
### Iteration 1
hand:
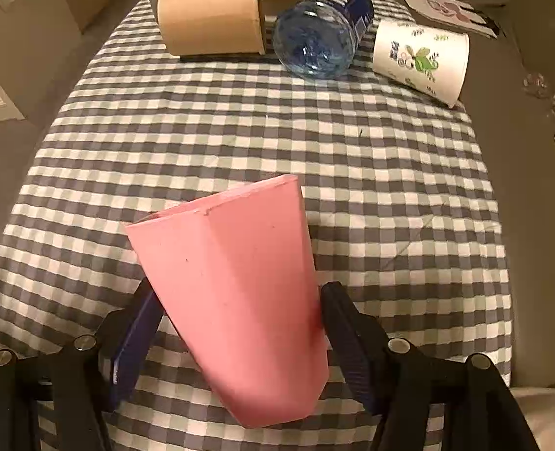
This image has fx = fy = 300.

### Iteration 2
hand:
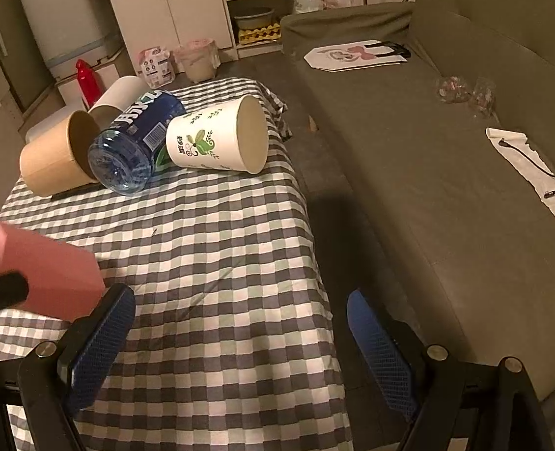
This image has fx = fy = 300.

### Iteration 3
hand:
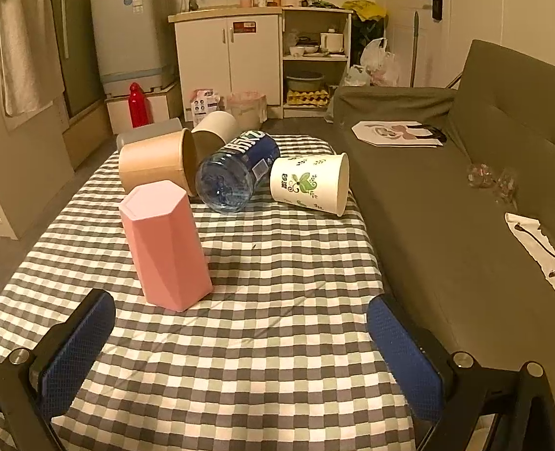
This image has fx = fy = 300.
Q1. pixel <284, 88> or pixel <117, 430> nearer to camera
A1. pixel <117, 430>

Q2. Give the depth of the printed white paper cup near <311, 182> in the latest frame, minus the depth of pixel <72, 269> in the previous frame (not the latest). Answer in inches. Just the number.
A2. 5.8

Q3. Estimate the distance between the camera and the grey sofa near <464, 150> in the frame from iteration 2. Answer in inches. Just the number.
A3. 22.4

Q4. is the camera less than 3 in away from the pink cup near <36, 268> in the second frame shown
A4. no

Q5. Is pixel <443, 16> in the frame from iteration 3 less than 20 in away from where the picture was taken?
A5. no

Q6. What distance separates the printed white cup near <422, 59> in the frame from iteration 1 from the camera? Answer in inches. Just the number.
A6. 7.9

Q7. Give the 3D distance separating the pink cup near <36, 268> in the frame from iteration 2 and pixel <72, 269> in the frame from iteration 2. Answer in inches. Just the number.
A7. 1.2

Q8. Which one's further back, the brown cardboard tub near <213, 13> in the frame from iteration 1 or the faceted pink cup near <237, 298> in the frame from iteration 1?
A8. brown cardboard tub

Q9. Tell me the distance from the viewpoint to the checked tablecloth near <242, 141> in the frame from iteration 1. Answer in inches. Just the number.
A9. 8.3

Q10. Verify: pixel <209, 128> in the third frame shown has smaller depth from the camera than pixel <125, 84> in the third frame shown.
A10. yes

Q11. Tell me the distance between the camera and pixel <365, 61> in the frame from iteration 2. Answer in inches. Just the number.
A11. 34.1

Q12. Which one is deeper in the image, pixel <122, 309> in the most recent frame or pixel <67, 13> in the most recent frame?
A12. pixel <67, 13> in the most recent frame

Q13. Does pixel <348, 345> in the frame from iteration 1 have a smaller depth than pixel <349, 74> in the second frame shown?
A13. yes

